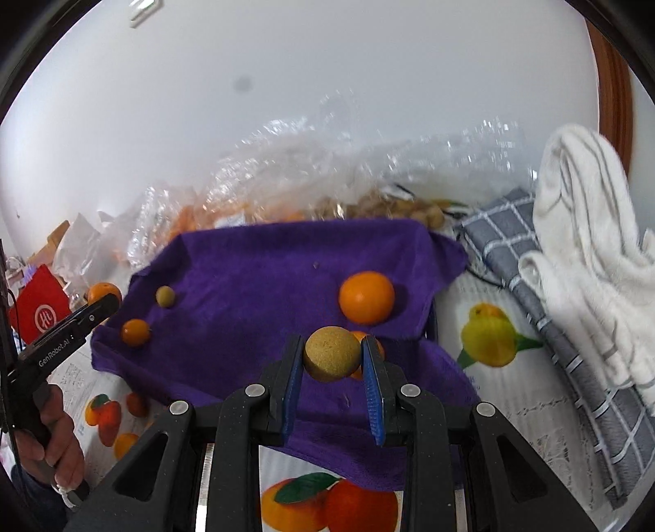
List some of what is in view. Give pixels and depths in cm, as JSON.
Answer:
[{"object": "orange", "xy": [366, 297], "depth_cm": 17.8}, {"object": "green fruit", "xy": [165, 295], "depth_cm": 24.4}, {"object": "tan round fruit", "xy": [331, 359], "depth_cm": 10.1}, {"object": "checked cloth", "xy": [503, 237], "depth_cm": 19.7}]

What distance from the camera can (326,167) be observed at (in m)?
0.286

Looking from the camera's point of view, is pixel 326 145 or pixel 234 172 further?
pixel 234 172

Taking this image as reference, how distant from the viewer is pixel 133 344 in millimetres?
197

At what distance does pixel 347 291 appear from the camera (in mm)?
188

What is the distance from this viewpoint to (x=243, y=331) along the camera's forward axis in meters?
0.211

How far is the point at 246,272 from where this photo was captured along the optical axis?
10.77 inches

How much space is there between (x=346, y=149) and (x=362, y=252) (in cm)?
12.9

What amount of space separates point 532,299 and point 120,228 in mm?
572

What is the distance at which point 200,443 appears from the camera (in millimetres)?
61

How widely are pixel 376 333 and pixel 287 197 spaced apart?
0.653ft

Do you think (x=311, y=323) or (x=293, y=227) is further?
(x=293, y=227)

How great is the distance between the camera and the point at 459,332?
179mm

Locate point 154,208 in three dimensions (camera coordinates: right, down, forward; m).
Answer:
(-0.293, -0.116, 0.326)

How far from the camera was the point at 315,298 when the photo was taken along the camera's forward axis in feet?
0.746

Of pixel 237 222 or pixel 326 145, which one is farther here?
pixel 237 222

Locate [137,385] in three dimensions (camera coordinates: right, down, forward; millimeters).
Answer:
(-172, 95, 158)
